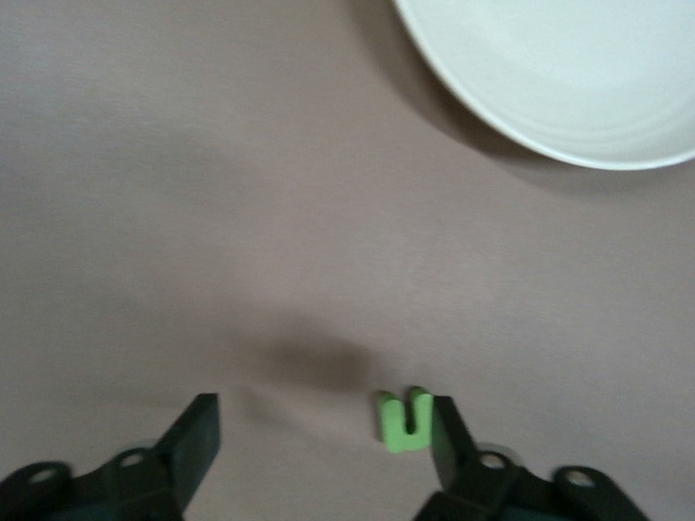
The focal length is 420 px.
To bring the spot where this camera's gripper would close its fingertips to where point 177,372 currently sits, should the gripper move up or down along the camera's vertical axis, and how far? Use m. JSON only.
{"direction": "up", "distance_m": 0.019}

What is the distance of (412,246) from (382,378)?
5.8cm

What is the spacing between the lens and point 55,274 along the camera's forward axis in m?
0.157

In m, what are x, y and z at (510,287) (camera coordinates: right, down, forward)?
(0.072, 0.010, 0.189)

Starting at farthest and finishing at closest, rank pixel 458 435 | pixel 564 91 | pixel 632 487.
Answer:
pixel 632 487, pixel 564 91, pixel 458 435

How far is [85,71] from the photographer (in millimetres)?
153

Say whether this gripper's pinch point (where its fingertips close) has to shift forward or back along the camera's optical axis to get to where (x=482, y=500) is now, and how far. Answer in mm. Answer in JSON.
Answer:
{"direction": "back", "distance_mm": 76}

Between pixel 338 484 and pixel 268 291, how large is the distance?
0.295 feet

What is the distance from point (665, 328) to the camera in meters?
0.204

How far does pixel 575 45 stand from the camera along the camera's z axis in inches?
7.12

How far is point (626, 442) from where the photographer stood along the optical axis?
8.09 inches

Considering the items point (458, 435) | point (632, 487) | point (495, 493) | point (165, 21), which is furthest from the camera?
point (632, 487)

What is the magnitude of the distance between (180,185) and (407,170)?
0.091 metres

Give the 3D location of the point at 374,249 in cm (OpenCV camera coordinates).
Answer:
(1.0, -0.7, 17.7)

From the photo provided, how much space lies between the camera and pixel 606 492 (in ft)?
0.314

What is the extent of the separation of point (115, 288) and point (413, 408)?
13.1 centimetres

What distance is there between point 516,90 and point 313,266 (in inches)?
4.46

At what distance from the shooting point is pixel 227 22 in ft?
0.523

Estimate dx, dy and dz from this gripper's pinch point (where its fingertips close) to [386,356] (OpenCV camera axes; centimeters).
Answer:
(2.5, -2.3, 1.7)

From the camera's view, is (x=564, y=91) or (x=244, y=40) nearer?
(x=244, y=40)

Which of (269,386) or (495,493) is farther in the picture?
(269,386)

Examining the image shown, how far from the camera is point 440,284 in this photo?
18.3 cm

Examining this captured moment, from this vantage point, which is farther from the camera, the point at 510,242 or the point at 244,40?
the point at 510,242

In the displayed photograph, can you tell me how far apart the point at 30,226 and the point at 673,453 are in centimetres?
30.7

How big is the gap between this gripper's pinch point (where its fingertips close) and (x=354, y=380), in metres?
0.024

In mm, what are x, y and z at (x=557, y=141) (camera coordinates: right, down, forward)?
(86, -51, 174)

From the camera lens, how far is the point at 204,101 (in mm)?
160
